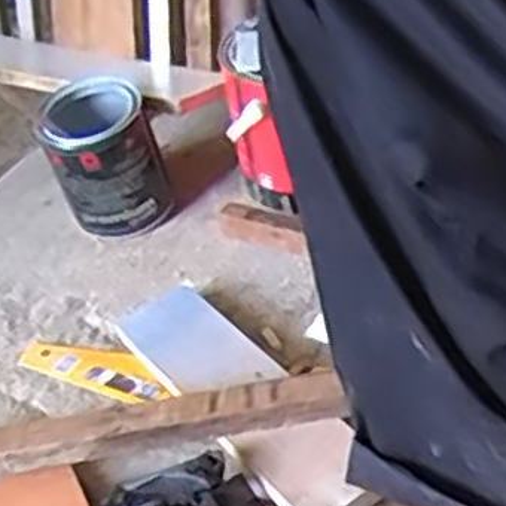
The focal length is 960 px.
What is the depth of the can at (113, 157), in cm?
98.5
